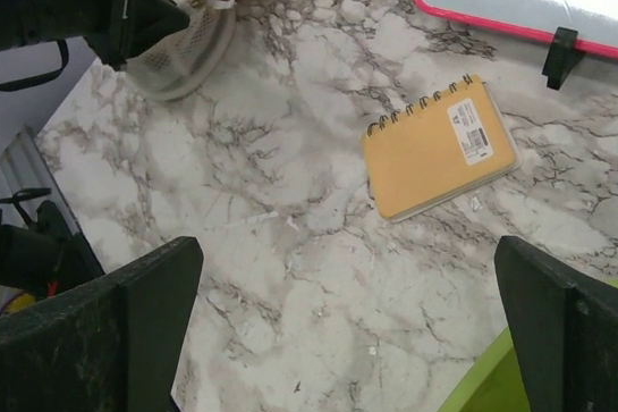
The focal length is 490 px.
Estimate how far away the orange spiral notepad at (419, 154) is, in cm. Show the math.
Actual span ≈ 10.6 cm
Opposite edges: (369, 178), (500, 118)
Span in pixels = √((500 − 369)² + (178 − 118)²) = 144 px
Distance from the camera = focal length × actual span ÷ span in pixels = 490 × 10.6 ÷ 144 = 36.1 cm
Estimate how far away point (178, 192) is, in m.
0.500
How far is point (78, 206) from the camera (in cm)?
58.2
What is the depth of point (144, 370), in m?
0.110
